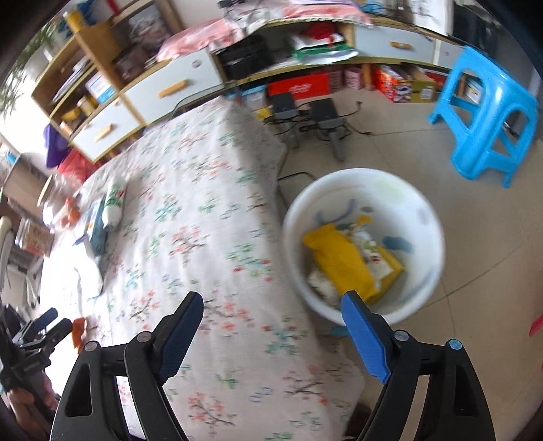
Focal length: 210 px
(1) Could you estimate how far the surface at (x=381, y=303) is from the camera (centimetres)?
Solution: 28.1 centimetres
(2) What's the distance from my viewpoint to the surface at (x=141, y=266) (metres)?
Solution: 0.244 metres
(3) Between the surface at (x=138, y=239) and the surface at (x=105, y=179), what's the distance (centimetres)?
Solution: 26.7 centimetres
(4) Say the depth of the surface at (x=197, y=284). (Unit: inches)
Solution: 8.4 inches
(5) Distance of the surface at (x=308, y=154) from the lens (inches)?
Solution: 25.9 inches
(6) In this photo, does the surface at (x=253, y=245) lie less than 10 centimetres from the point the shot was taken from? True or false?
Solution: false
